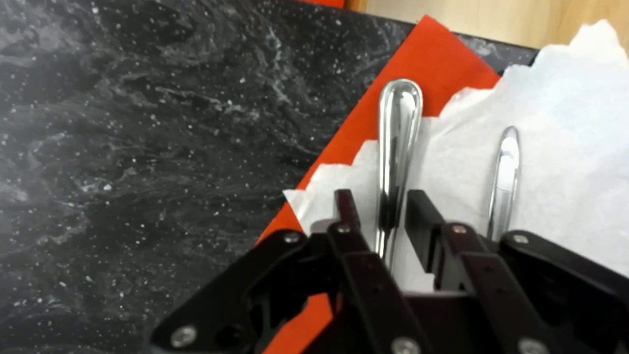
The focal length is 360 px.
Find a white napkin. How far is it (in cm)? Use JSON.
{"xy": [565, 123], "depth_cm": 18.8}
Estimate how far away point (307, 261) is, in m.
0.117
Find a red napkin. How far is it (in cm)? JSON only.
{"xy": [440, 64], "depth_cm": 18.1}
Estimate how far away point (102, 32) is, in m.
0.166
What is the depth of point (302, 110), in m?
0.177
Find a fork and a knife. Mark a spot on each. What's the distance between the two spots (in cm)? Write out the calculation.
Fork: pixel (504, 182), depth ~ 18.6 cm
Knife: pixel (393, 157), depth ~ 17.4 cm
Gap in the image plane ~ 6.1 cm
Depth gap = 18.6 - 17.4 = 1.2 cm
Straight-line distance = sqrt(gap in the image plane**2 + depth gap**2) = sqrt(6.1**2 + 1.2**2) = 6.2 cm
